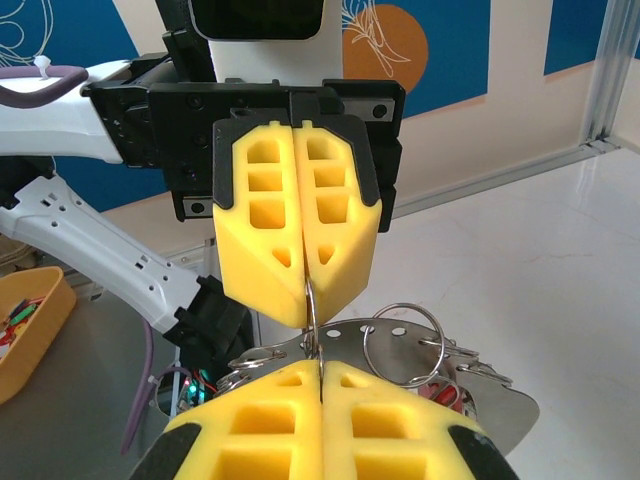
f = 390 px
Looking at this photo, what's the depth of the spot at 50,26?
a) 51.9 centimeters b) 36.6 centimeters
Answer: a) 51.9 centimeters
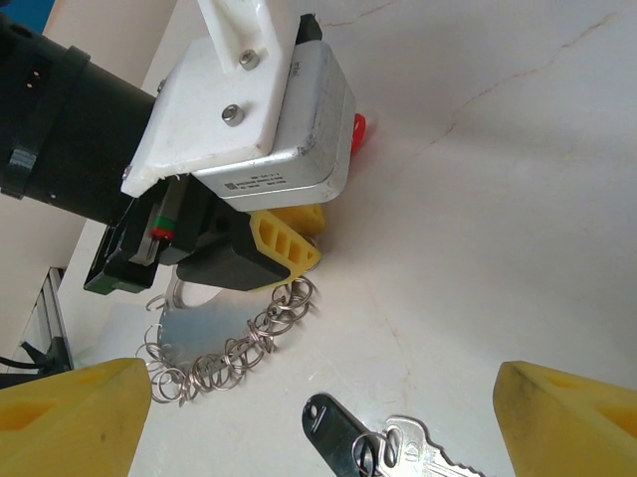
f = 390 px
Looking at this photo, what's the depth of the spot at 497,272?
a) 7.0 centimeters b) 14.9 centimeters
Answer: b) 14.9 centimeters
